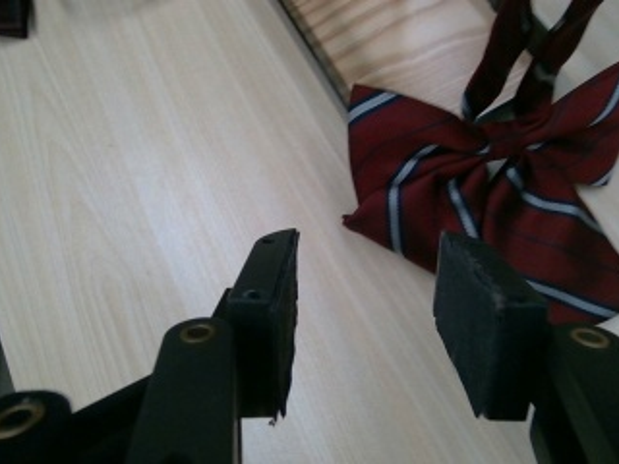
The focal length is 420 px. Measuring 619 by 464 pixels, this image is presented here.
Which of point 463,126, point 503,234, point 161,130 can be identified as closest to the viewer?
point 463,126

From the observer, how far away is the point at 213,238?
0.759ft

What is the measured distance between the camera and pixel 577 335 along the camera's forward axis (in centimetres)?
6.5

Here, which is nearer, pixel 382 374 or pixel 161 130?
pixel 382 374

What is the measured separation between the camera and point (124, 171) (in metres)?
0.249

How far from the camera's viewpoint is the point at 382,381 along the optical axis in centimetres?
20.3

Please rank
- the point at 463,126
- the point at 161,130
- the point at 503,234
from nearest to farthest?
the point at 463,126, the point at 503,234, the point at 161,130

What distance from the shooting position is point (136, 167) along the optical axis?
248mm

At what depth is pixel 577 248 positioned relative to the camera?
18.5 centimetres

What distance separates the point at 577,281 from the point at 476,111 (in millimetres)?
89

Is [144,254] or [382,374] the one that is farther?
[144,254]

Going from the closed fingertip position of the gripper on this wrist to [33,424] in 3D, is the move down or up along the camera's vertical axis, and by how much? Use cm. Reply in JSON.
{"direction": "down", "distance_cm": 1.8}

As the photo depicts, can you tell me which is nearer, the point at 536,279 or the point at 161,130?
the point at 536,279

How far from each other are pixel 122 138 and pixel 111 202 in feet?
0.128

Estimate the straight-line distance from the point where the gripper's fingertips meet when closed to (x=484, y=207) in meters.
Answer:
0.104

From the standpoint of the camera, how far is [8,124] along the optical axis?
0.886ft

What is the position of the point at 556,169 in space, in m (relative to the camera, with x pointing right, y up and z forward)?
(0.110, 0.028, 0.183)

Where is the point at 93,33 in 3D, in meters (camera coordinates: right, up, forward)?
(-0.136, 0.126, 0.271)

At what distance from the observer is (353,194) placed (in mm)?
222

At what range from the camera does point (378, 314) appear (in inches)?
8.21

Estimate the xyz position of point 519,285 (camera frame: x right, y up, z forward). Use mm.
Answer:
(37, -9, 72)

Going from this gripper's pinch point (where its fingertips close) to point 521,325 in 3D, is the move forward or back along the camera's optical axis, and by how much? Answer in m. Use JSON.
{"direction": "back", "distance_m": 0.044}

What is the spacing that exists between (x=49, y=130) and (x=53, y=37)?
0.212 ft

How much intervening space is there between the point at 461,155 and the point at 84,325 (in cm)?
21.5

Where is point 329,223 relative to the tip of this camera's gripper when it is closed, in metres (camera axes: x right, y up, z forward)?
(-0.002, 0.011, 0.109)

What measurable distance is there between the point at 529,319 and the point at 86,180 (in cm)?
25.3

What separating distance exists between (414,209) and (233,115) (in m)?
0.122
